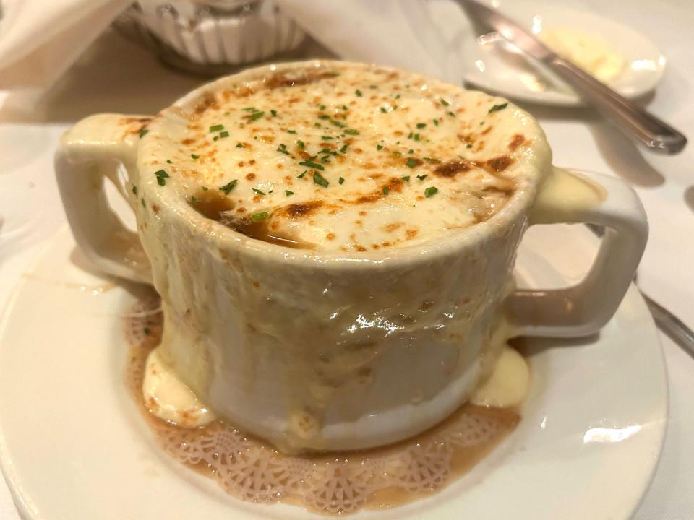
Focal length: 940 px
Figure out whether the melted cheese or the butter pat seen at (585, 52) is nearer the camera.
melted cheese
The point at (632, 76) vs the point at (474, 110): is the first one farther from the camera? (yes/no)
Yes
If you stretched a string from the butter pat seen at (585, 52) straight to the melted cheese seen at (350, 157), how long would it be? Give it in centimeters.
23.2
